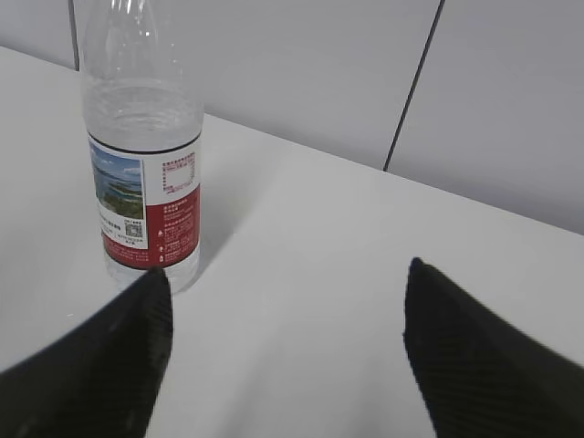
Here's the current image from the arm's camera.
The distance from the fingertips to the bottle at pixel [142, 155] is 0.152 meters.
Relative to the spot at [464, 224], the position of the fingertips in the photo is lower.
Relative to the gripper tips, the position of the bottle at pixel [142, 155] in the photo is higher.
